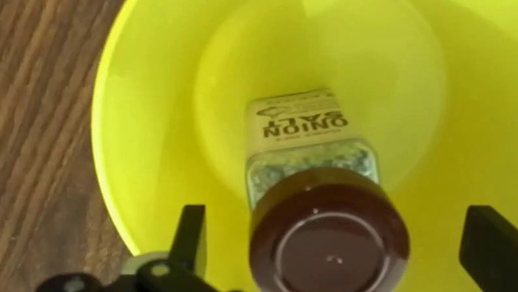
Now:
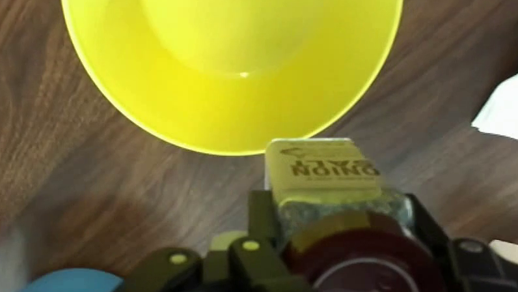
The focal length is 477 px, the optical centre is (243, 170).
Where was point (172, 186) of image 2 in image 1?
out of view
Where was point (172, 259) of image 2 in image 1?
on the gripper
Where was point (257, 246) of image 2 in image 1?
on the gripper
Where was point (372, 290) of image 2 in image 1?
moved
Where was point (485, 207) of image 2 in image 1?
out of view
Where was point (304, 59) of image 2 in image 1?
[429, 183]
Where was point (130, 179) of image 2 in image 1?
out of view
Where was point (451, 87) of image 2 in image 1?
out of view
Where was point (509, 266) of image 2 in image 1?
on the gripper
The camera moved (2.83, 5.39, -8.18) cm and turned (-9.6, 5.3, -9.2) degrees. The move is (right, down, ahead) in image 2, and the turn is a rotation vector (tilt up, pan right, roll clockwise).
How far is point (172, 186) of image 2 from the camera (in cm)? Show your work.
In image 1: out of view, so can't triangulate
Depth by eye ≈ 38.8 cm
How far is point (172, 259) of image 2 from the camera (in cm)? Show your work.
In image 1: it moves with the camera, so can't triangulate
Depth by eye ≈ 11.6 cm
